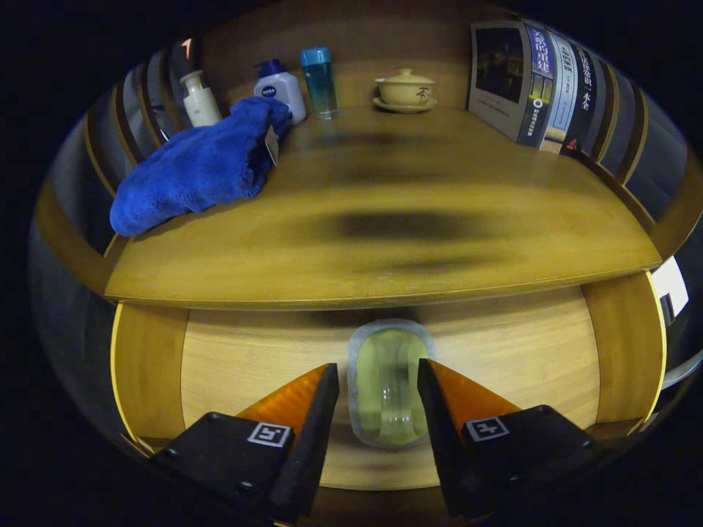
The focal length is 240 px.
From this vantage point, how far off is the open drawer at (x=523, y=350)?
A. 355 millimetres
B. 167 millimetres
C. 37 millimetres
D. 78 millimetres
B.
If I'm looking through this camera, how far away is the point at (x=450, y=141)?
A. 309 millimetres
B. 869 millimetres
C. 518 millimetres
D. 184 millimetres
D.
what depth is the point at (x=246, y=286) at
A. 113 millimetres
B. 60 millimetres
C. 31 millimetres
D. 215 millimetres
A.
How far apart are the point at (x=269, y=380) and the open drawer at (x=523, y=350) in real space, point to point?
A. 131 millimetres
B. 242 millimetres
B.
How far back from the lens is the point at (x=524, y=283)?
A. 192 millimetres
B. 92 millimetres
B.
